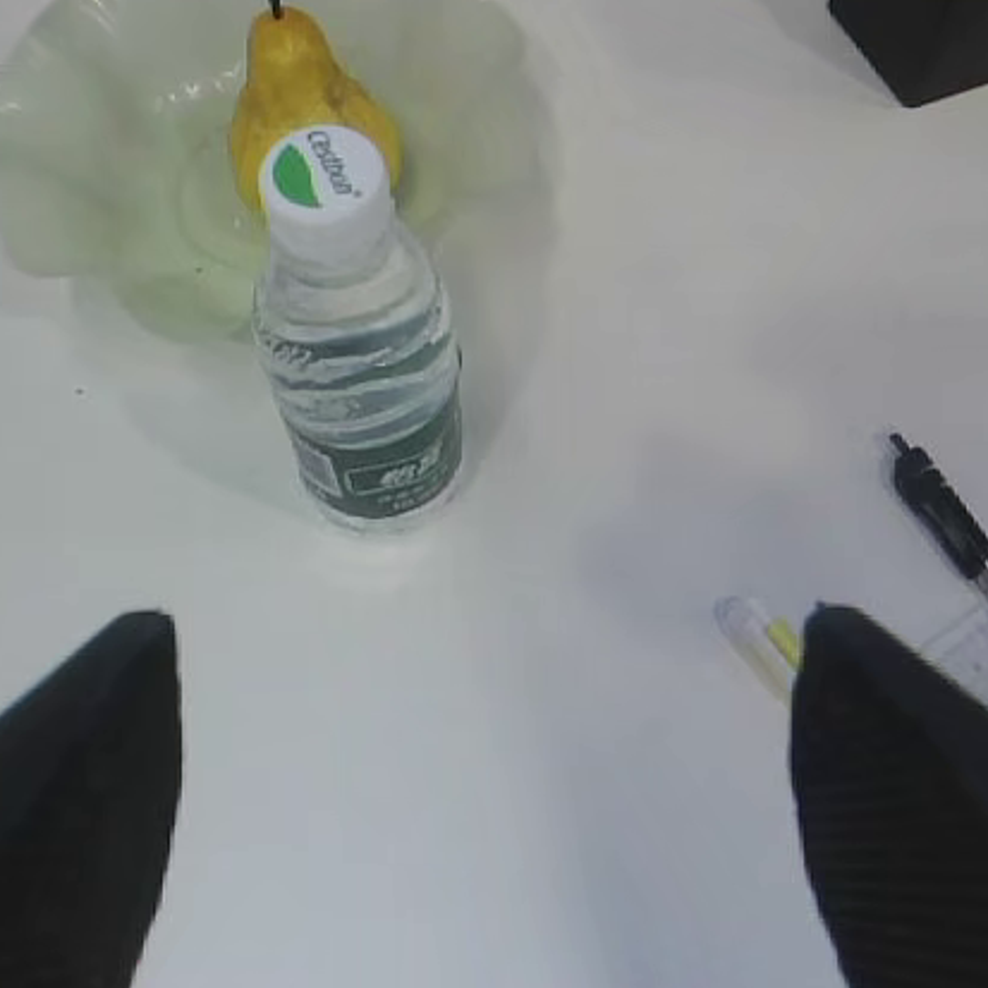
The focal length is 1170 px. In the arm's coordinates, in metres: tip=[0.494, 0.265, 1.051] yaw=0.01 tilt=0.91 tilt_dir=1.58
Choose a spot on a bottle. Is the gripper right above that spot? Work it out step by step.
Bottle: pixel (362, 352)
Where the gripper would land: (473, 958)
Gap right in the image ≈ -0.032 m
Gap up in the image ≈ 0.138 m
Image right, in the arm's axes = (cos(yaw), sin(yaw)) = (cos(0.01), sin(0.01)) = (1.000, 0.010)
Image up, in the arm's axes = (-sin(yaw), cos(yaw)) = (-0.010, 1.000)
Move = gap right × image right + gap up × image up = -0.032 × (1.000, 0.010) + 0.138 × (-0.010, 1.000) = (-0.033, 0.138) m
New position = tip + move = (0.494, 0.265) + (-0.033, 0.138) = (0.461, 0.403) m
Distance to move = √((-0.033)² + 0.138²) = 0.142 m
Lined up (within 0.02 m)? 0.142 ≥ 0.02, so no
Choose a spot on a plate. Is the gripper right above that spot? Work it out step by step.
Plate: pixel (82, 163)
Where the gripper would land: (473, 958)
Gap right in the image ≈ -0.162 m
Gap up in the image ≈ 0.293 m
Image right, in the arm's axes = (cos(yaw), sin(yaw)) = (cos(0.01), sin(0.01)) = (1.000, 0.010)
Image up, in the arm's axes = (-sin(yaw), cos(yaw)) = (-0.010, 1.000)
Move = gap right × image right + gap up × image up = -0.162 × (1.000, 0.010) + 0.293 × (-0.010, 1.000) = (-0.165, 0.291) m
New position = tip + move = (0.494, 0.265) + (-0.165, 0.291) = (0.329, 0.556) m
Distance to move = √((-0.165)² + 0.291²) = 0.335 m
Lined up (within 0.02 m)? 0.335 ≥ 0.02, so no
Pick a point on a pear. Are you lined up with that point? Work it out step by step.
Pear: pixel (290, 77)
Where the gripper would land: (473, 958)
Gap right in the image ≈ -0.069 m
Gap up in the image ≈ 0.288 m
Image right, in the arm's axes = (cos(yaw), sin(yaw)) = (cos(0.01), sin(0.01)) = (1.000, 0.010)
Image up, in the arm's axes = (-sin(yaw), cos(yaw)) = (-0.010, 1.000)
Move = gap right × image right + gap up × image up = -0.069 × (1.000, 0.010) + 0.288 × (-0.010, 1.000) = (-0.072, 0.287) m
New position = tip + move = (0.494, 0.265) + (-0.072, 0.287) = (0.422, 0.552) m
Distance to move = √((-0.072)² + 0.287²) = 0.296 m
Lined up (within 0.02 m)? 0.296 ≥ 0.02, so no
